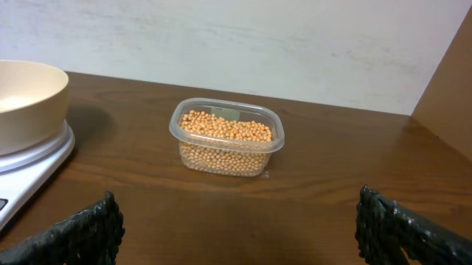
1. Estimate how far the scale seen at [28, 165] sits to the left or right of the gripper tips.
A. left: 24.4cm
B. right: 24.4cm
A. left: 24.4cm
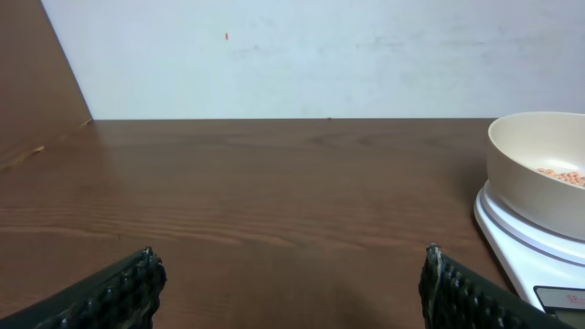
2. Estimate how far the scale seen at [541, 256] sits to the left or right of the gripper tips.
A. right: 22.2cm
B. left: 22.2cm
A. right: 22.2cm
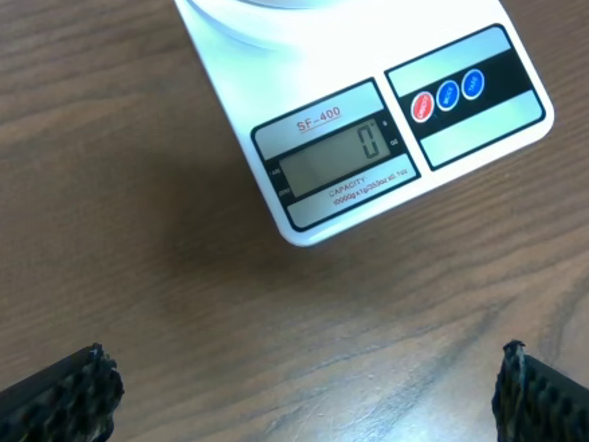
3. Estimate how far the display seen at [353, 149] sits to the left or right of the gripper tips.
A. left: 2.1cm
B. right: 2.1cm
B. right: 2.1cm
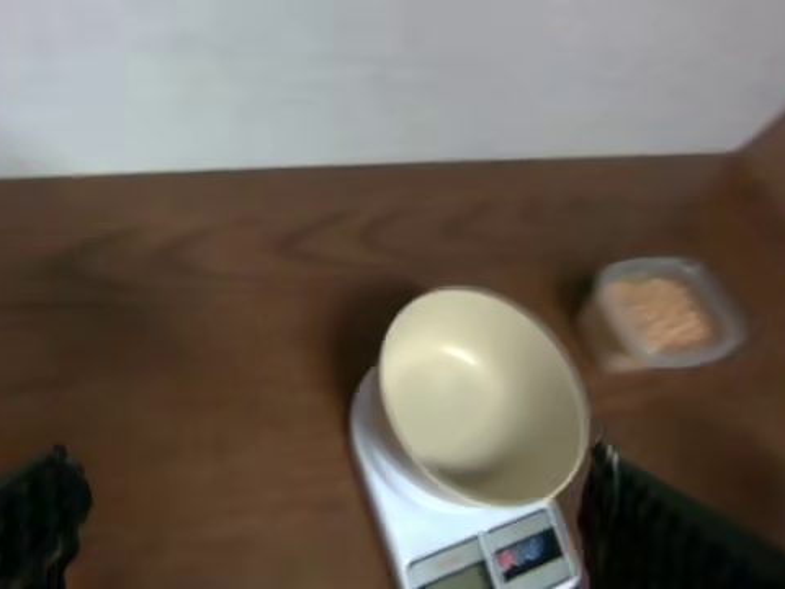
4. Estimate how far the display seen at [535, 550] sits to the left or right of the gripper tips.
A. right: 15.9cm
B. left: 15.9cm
A. right: 15.9cm
